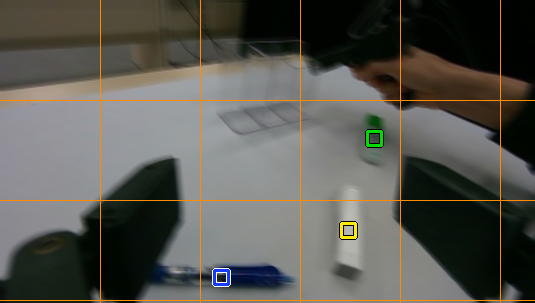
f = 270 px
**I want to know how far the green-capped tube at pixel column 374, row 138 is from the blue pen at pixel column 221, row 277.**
28.0 centimeters.

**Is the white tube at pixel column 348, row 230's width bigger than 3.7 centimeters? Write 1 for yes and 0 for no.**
0

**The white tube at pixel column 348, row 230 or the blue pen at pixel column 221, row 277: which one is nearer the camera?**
The blue pen.

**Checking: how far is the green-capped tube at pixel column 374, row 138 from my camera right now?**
38.1 centimeters.

